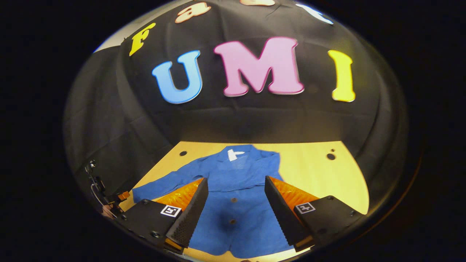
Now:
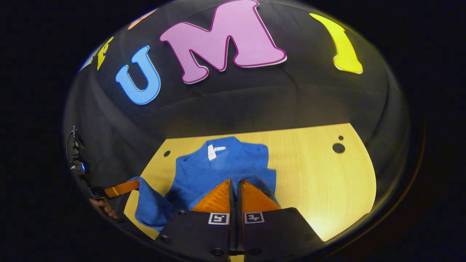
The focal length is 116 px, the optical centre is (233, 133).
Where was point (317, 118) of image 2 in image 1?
[315, 136]
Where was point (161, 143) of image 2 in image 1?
[175, 143]
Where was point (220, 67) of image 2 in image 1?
[258, 89]
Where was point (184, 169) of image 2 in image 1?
[206, 166]
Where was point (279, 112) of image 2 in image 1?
[288, 129]
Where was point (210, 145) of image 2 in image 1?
[230, 150]
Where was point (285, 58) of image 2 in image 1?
[302, 90]
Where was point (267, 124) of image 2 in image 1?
[277, 138]
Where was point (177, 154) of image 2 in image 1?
[195, 154]
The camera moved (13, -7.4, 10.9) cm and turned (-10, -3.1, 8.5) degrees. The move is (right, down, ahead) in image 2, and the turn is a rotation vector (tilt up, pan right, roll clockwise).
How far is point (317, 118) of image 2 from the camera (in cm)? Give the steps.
Match in image 1: (315, 136)
Lens distortion: too large to triangulate
Depth: about 40.3 cm
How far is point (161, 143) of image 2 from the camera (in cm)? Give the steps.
Match in image 1: (175, 143)
Lens distortion: too large to triangulate
Depth: about 72.6 cm
